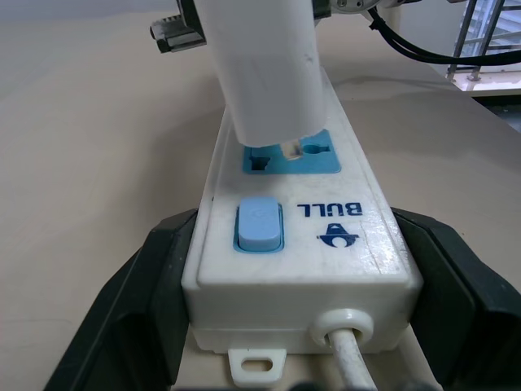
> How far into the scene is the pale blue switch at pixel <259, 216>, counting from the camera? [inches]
3.4 in
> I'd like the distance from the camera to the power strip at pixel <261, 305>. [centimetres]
7.8 cm
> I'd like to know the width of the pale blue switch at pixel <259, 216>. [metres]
0.011 m
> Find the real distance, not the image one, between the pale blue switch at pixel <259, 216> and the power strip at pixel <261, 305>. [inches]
0.9 in
